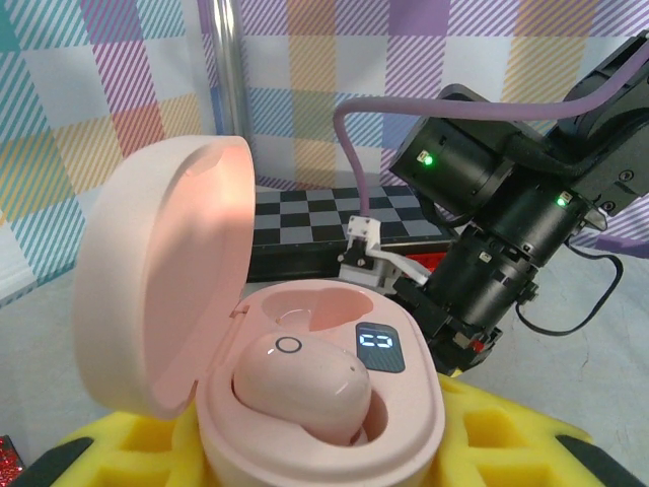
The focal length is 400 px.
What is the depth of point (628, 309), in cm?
42.4
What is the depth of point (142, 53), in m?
0.581
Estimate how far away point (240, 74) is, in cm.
73.7
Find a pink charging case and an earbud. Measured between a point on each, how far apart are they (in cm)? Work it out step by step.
Pink charging case: at (172, 335), depth ≈ 7.4 cm
Earbud: at (300, 379), depth ≈ 5.8 cm
Gap in the image plane ≈ 2.5 cm
Depth gap = 7.4 − 5.8 = 1.6 cm
Straight-line distance = √(gap in the image plane² + depth gap²) = √(2.5² + 1.6²) = 3.0 cm
